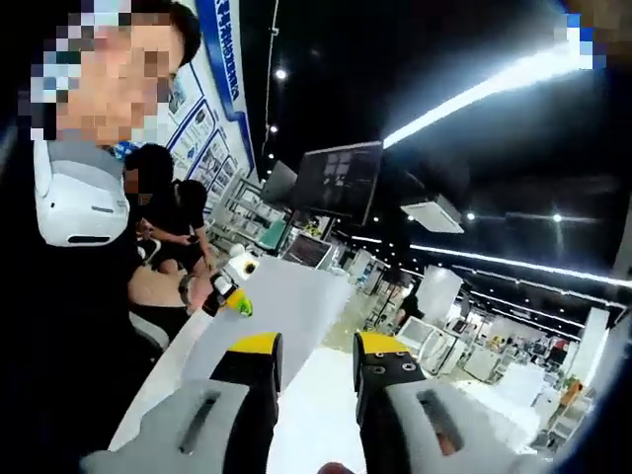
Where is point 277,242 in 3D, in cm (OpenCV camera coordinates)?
(-32.4, 2.2, 171.2)

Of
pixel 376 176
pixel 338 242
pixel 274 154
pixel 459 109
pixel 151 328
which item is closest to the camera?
pixel 151 328

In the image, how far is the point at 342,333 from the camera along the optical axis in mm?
3610

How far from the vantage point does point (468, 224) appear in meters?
3.052

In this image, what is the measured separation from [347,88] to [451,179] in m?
1.884

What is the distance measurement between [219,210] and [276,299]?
4549 millimetres

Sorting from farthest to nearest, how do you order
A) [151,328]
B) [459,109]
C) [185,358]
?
[459,109] → [151,328] → [185,358]

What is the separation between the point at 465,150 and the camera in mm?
1823

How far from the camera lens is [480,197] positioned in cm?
230.8

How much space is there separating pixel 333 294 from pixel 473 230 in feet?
13.404

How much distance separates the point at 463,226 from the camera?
9.900ft

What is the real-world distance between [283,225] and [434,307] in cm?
518.7

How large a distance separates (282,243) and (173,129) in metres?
1.520

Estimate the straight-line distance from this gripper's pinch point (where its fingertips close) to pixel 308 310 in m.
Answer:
0.115

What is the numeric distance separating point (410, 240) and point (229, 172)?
4.688m

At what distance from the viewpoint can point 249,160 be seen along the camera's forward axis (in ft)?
15.633

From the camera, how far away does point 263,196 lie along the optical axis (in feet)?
5.244

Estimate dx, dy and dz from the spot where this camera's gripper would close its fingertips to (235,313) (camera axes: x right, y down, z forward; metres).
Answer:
(-0.137, 0.059, 0.163)

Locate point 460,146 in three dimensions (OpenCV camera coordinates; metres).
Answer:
(1.685, -1.093, 1.828)

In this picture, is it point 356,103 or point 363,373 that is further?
point 356,103

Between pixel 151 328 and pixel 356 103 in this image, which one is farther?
pixel 356 103

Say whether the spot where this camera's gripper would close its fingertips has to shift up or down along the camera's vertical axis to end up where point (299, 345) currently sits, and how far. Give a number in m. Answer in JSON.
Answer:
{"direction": "down", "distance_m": 0.057}

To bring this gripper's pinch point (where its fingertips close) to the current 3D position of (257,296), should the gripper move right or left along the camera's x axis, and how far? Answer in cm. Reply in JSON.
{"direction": "left", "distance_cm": 10.4}

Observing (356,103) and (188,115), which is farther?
(356,103)

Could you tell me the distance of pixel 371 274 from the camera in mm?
5042

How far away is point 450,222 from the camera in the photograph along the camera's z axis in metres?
2.881

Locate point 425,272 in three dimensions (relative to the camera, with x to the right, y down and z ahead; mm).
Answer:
(3006, 897, 5185)
